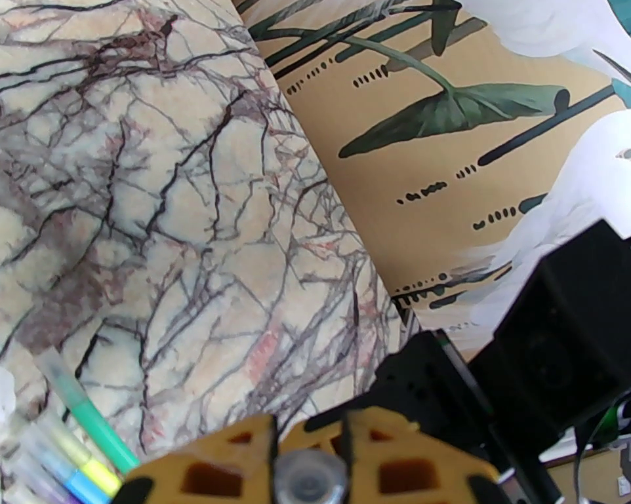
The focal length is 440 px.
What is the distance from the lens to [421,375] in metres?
0.16

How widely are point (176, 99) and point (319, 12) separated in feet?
1.01

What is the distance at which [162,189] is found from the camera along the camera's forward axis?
33.4cm

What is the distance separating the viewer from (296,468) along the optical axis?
0.07m

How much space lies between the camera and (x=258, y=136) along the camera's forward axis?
19.14 inches

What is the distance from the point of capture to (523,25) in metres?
0.49

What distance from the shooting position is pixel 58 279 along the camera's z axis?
0.23 meters

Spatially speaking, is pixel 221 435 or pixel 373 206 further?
pixel 373 206

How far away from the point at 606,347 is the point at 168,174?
0.34 meters

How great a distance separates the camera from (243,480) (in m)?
0.07

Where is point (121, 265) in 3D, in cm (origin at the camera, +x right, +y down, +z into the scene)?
(-13.2, 1.1, 27.8)

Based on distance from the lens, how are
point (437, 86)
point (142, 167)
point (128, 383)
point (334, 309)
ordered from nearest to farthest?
point (128, 383), point (142, 167), point (334, 309), point (437, 86)

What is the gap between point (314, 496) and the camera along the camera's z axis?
0.06 m

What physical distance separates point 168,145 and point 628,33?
2.052 feet

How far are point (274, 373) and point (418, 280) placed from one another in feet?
1.31

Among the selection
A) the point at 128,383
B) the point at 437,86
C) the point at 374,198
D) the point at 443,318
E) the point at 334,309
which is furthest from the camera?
the point at 443,318

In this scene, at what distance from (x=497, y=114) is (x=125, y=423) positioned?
0.58 m

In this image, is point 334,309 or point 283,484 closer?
point 283,484

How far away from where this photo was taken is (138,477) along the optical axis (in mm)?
64

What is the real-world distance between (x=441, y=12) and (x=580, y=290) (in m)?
0.56

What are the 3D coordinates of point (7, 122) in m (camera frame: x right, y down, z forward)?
(-0.199, -0.079, 0.219)

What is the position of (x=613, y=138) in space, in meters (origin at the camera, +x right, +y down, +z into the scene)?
(0.447, -0.157, 0.517)

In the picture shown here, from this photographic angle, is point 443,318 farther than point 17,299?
Yes
